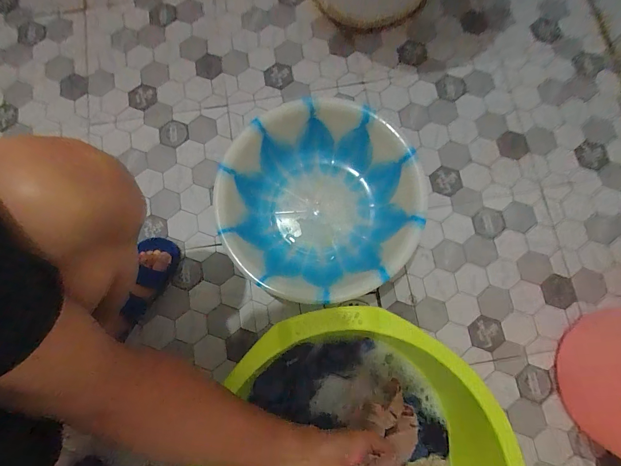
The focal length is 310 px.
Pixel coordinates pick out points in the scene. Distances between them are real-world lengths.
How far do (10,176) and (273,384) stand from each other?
1.329 ft

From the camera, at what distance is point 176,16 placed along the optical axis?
726 mm

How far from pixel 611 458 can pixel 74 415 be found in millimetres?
790

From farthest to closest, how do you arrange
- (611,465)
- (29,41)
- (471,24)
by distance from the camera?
(29,41)
(471,24)
(611,465)

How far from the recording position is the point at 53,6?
739 mm

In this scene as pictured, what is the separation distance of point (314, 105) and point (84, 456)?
0.72 metres

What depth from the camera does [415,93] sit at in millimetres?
646

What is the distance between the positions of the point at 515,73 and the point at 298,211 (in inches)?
21.91

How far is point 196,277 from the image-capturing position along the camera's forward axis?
1.965 ft

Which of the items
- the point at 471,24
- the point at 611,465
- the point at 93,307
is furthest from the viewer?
the point at 471,24

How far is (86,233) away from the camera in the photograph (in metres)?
0.24

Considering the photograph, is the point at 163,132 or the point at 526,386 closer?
the point at 526,386

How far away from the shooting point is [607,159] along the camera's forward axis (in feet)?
2.05

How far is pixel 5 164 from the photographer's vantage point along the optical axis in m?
0.22

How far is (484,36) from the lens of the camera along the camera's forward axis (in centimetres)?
68.5

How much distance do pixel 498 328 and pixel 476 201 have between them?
244mm

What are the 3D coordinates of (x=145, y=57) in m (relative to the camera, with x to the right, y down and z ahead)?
(-0.375, -0.398, 0.695)

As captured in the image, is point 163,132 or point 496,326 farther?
point 163,132

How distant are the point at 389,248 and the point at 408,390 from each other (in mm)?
233

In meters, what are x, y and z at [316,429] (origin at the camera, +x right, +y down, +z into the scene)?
(0.008, 0.230, 0.359)

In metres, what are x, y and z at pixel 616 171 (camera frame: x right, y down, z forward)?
(0.619, -0.125, 0.620)

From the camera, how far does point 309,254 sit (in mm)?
607

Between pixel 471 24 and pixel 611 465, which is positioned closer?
pixel 611 465
